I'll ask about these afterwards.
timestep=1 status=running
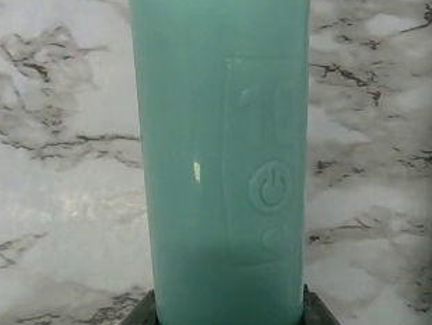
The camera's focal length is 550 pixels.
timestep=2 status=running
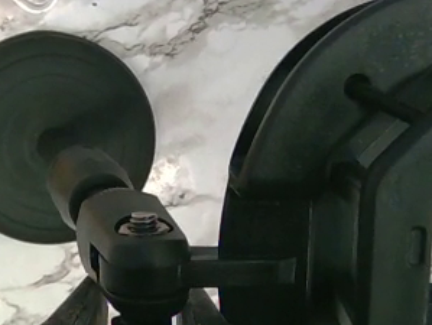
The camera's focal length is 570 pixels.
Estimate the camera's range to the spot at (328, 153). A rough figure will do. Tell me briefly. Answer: Around 132 mm.
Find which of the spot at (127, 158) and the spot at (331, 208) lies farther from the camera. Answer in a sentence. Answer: The spot at (127, 158) is more distant.
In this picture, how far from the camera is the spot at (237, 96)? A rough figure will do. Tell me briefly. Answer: 333 mm from the camera.
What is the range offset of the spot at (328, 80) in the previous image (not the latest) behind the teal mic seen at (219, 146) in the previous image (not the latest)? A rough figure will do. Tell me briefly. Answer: 66 mm farther.
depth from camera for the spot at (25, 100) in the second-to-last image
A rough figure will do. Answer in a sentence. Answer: I'd say 187 mm.
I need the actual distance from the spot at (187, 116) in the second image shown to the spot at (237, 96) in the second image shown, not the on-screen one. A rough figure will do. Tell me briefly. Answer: Best guess: 32 mm.
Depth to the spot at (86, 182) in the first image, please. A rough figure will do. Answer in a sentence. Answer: I'd estimate 182 mm.
